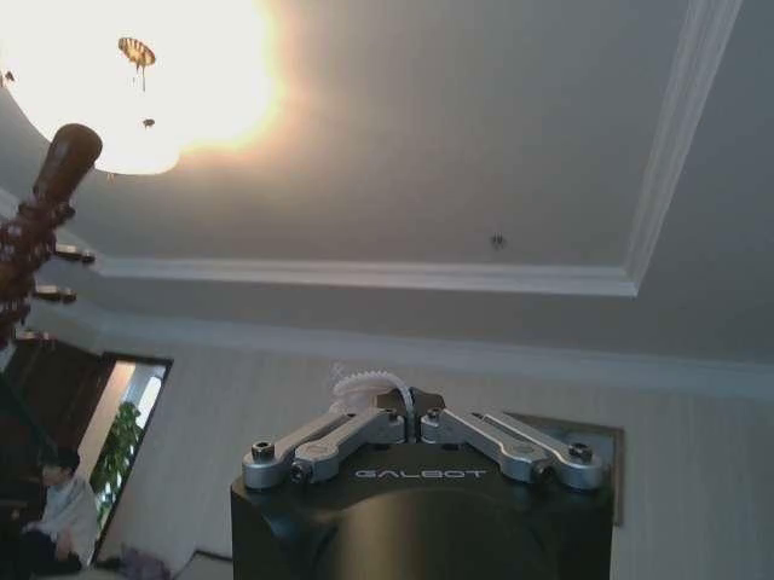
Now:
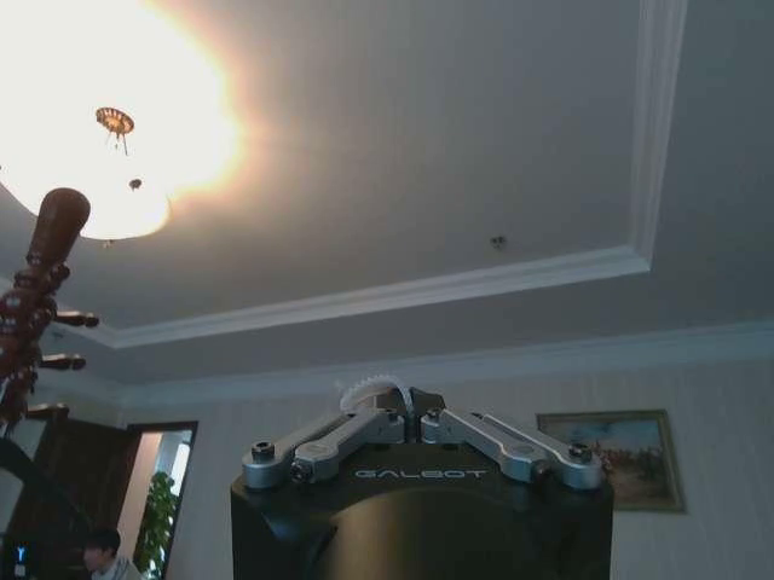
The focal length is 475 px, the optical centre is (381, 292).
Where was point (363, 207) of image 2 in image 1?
[371, 183]
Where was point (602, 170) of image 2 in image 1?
[611, 192]
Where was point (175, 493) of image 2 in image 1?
[140, 425]
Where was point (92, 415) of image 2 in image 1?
[69, 335]
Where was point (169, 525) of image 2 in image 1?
[130, 453]
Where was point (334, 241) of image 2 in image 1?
[336, 210]
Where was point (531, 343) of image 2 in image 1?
[510, 343]
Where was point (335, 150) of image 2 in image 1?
[353, 123]
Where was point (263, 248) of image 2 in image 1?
[265, 205]
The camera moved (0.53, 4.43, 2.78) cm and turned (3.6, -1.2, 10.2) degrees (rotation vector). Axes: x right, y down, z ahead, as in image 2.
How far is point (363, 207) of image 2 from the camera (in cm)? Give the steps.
In image 1: (371, 183)
Lens distortion: small
Without the rotation = (371, 183) rotated by (-3.6, 1.2, -10.2) degrees = (365, 216)
Disparity in y = 216 − 207 = 9 px, too small to triangulate
Depth ≈ 234.2 cm
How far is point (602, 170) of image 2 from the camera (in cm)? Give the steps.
In image 1: (611, 192)
Lens distortion: small
Without the rotation = (611, 192) rotated by (-3.6, 1.2, -10.2) degrees = (601, 182)
Disparity in y = 182 − 170 = 12 px
Pixels from centre = 182 − 292 = -110 px
Depth = (focal length × move down − pixels from centre × move ahead) ÷ disparity = (475 × 4.43 − (-110) × 2.78) ÷ 12 = (2104.25 − (-305.8)) ÷ 12 = 2410.05 ÷ 12 = 200.8 cm
